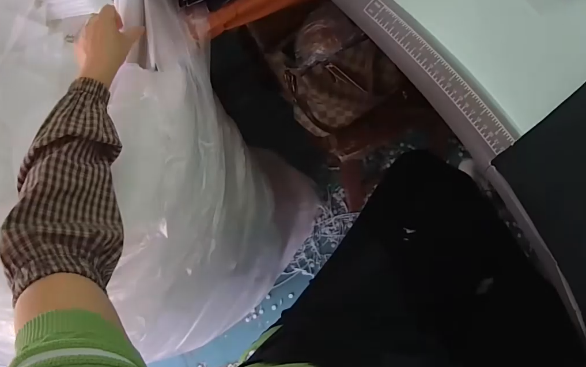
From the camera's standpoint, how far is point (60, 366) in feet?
0.487

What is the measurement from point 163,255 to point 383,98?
0.506m

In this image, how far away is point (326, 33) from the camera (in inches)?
22.02

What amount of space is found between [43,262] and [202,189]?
233mm

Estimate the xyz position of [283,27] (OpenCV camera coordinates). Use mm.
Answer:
(-15, -301, 641)

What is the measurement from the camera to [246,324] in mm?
1053

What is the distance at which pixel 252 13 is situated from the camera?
445 millimetres

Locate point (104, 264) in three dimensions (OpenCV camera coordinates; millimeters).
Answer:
(-177, 78, 295)

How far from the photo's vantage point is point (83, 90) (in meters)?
0.327

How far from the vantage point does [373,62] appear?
586 millimetres

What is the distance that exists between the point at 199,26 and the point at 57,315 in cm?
39.2

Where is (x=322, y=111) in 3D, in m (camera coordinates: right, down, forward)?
(0.056, -0.136, 0.665)

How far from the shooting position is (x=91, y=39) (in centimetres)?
36.0

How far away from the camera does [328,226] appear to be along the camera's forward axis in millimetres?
1090

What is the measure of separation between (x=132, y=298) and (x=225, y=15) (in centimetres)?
38.8

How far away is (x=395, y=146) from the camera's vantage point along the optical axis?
109.6cm
